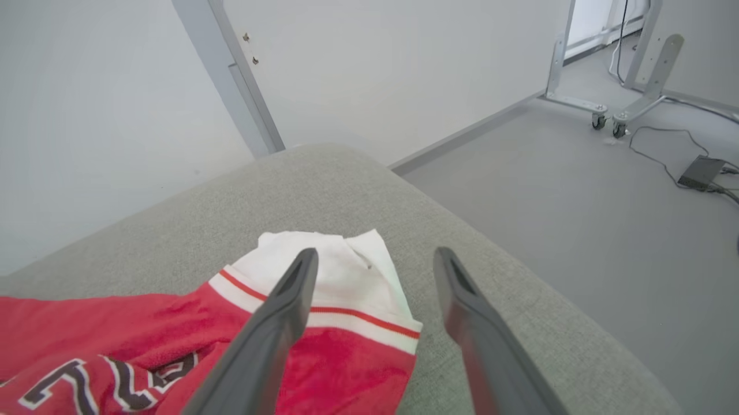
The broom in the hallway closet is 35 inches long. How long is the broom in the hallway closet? The broom in the hallway closet is 35 inches long.
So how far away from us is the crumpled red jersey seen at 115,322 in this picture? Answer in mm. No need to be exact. About 195 mm
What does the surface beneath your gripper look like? A speckled grey tabletop
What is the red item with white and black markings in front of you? A sports jersey
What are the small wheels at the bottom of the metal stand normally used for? They let the stand be rolled across the floor.
